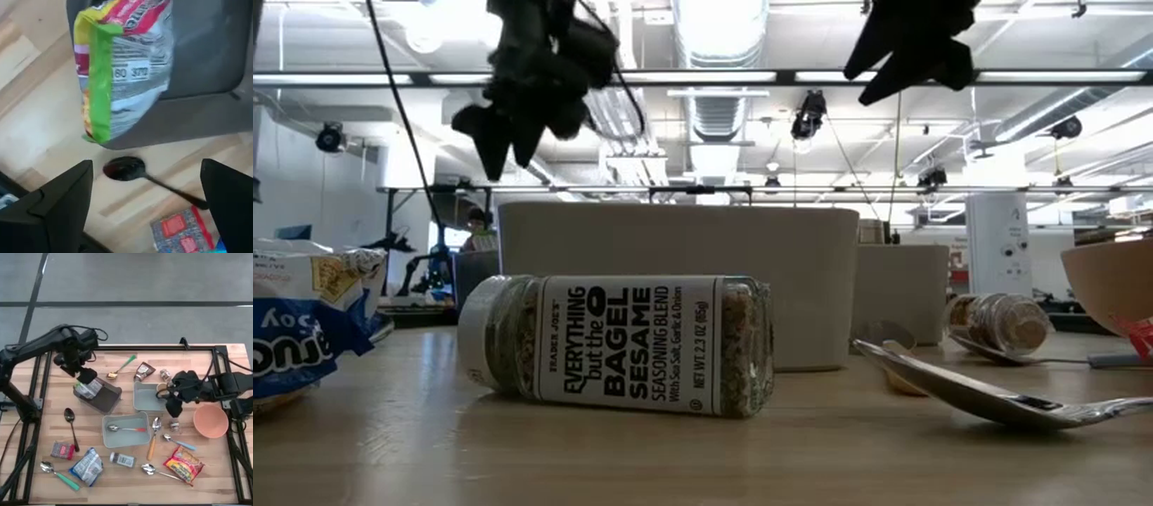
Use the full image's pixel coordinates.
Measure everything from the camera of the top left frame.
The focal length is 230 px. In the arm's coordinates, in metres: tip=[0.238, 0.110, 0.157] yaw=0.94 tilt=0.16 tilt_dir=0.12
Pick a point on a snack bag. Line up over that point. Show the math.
Snack bag: at (122, 63)
Spot straight below the gripper: (130, 111)
Gap right in the image ~ -0.007 m
Gap up in the image ~ 0.038 m
Image right, in the arm's axes = (cos(yaw), sin(yaw)) = (cos(0.94), sin(0.94)) = (0.590, 0.808)
Image up, in the arm's axes = (-sin(yaw), cos(yaw)) = (-0.808, 0.590)
Move = gap right * image right + gap up * image up = -0.007 * (0.590, 0.808) + 0.038 * (-0.808, 0.590) = (-0.035, 0.017) m
New position = tip + move = (0.238, 0.110) + (-0.035, 0.017) = (0.203, 0.127) m
Distance to move = sqrt((-0.035)**2 + 0.017**2) = 0.039 m
Lined up before the move (within 0.02 m)? 0.039 >= 0.02, so no
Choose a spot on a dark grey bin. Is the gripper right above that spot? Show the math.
Dark grey bin: at (217, 63)
Spot straight below the gripper: (130, 111)
Gap right in the image ~ 0.114 m
Gap up in the image ~ 0.015 m
Image right, in the arm's axes = (cos(yaw), sin(yaw)) = (cos(0.94), sin(0.94)) = (0.590, 0.808)
Image up, in the arm's axes = (-sin(yaw), cos(yaw)) = (-0.808, 0.590)
Move = gap right * image right + gap up * image up = 0.114 * (0.590, 0.808) + 0.015 * (-0.808, 0.590) = (0.055, 0.101) m
New position = tip + move = (0.238, 0.110) + (0.055, 0.101) = (0.293, 0.211) m
Distance to move = sqrt(0.055**2 + 0.101**2) = 0.115 m
Lined up (within 0.02 m)? 0.115 >= 0.02, so no
